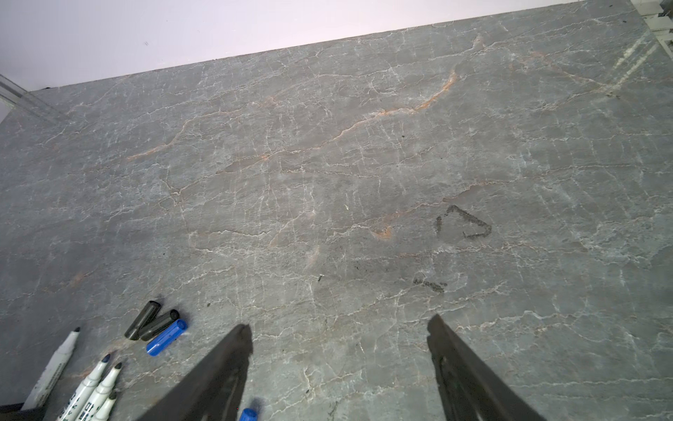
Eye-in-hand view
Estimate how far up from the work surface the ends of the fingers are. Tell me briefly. The tool tip's height over the work surface is 12.8 cm.
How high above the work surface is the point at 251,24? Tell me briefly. Measured up from the work surface, the point at 251,24 is at 3.8 cm.
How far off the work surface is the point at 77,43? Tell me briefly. Measured up from the work surface, the point at 77,43 is at 5.8 cm.
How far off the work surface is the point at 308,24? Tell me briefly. Relative to the work surface, the height of the point at 308,24 is 2.5 cm.
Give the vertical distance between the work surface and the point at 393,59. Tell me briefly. Relative to the work surface, the height of the point at 393,59 is 0.0 cm.
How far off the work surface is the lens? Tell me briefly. The lens's height over the work surface is 23.2 cm.
